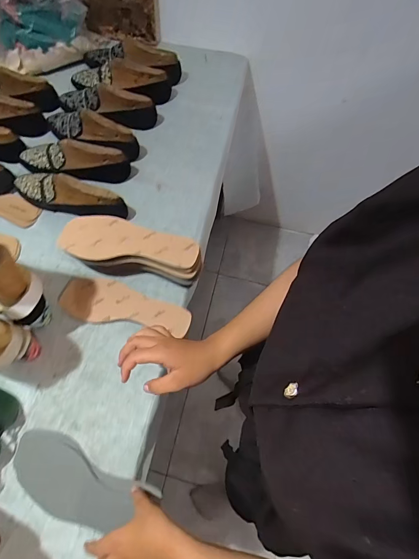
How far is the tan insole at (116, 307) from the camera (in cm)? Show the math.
Edge pixels: (59, 295), (191, 316)
True size parallel to the image plane: about 24.9 cm
Size in pixels = sqrt((191 - 59)^2 + (316 - 295)^2) = 134 px
Focal length: about 340 px
Depth = focal length * true size / size in pixels = 340 * 24.9 / 134 = 63.2 cm
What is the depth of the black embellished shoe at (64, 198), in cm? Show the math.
Edge pixels: (14, 184), (126, 203)
True size parallel to the image plane: about 23.3 cm
Size in pixels = sqrt((126 - 14)^2 + (203 - 184)^2) = 114 px
Depth = focal length * true size / size in pixels = 340 * 23.3 / 114 = 69.5 cm
